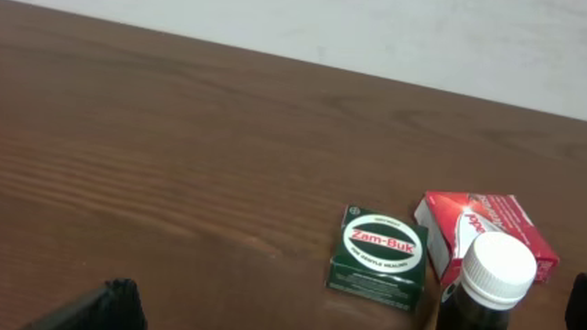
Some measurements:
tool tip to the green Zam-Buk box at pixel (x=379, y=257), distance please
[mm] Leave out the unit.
207
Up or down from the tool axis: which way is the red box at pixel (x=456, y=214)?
down
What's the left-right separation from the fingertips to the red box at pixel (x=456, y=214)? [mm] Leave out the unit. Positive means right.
+84
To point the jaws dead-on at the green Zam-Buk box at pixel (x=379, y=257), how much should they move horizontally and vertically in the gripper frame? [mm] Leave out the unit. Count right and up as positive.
+24, -128
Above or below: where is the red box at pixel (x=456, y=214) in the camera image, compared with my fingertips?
above
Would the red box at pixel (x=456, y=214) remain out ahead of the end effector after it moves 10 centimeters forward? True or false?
true
